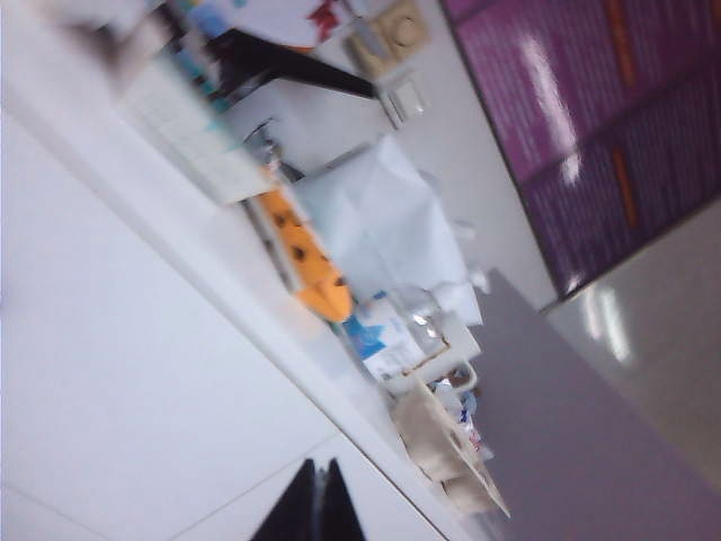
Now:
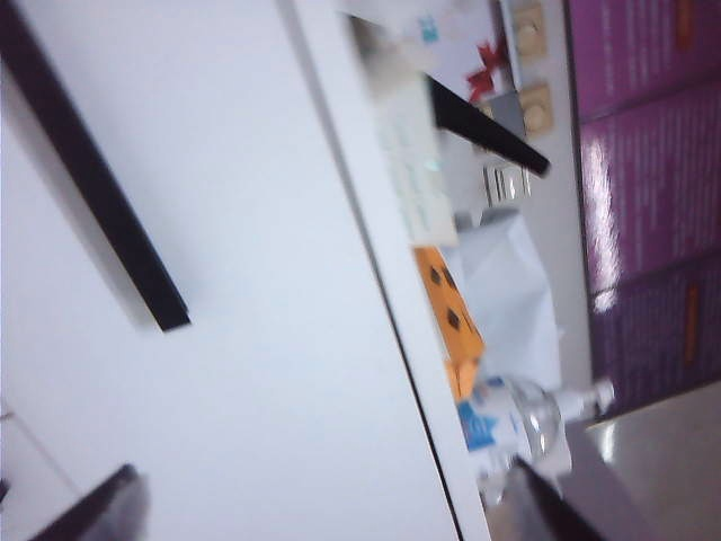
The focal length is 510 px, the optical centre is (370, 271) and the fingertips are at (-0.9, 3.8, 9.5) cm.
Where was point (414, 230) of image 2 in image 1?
[222, 189]
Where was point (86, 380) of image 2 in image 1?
out of view
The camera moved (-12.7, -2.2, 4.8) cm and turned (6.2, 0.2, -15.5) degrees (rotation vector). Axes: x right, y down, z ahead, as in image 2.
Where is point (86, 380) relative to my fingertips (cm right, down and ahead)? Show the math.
Match in image 1: out of view, so can't triangulate
Estimated depth ≈ 24.9 cm
Right of the camera ≈ -13.7 cm
Down from the camera ≈ 5.3 cm
Offset = (right, down, depth) − fingertips = (-13.7, 5.3, 24.9) − (-0.9, 3.8, 9.5) = (-12.8, 1.5, 15.4) cm
Between the fingers? no
